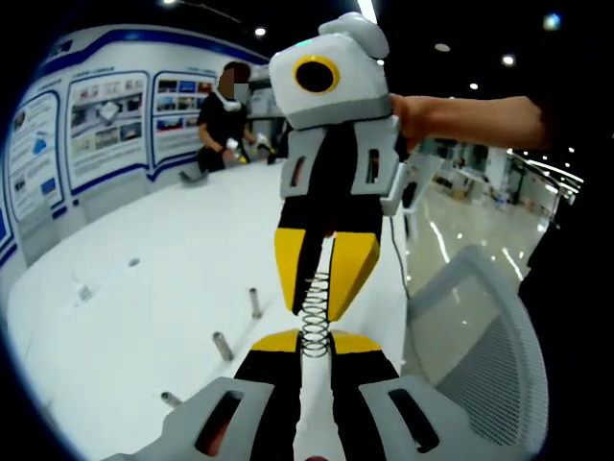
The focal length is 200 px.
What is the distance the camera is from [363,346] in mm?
85

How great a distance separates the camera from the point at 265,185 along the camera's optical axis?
0.953 meters

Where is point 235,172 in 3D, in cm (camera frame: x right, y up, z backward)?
(-49.2, 41.3, -123.7)

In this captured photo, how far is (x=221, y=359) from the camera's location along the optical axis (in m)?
0.222

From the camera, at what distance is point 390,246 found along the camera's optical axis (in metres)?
0.524

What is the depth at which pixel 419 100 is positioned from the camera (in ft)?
0.497

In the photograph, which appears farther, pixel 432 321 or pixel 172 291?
pixel 172 291

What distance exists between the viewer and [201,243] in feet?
1.548

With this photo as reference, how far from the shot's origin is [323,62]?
0.081 m

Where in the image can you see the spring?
(315, 312)

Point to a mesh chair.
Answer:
(480, 365)

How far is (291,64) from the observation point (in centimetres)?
8.6

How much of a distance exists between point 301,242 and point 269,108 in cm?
281.2

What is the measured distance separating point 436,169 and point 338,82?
1116 millimetres

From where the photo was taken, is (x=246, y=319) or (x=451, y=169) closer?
(x=246, y=319)

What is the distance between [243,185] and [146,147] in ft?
5.250

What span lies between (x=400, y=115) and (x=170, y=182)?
2517 mm

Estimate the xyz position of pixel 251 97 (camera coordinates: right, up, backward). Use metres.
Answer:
(-0.813, 1.914, -2.287)

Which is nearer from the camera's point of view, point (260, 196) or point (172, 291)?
point (172, 291)
